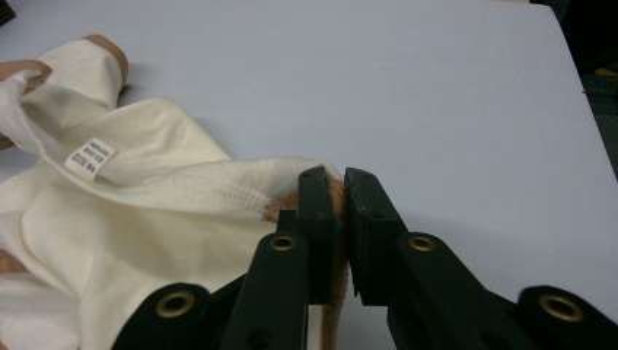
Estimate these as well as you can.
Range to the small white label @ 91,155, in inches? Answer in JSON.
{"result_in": 7.1}
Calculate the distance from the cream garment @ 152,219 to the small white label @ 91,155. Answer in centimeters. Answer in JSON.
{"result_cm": 5.9}
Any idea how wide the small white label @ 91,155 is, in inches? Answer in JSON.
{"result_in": 0.6}
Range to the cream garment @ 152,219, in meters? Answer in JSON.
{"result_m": 0.163}
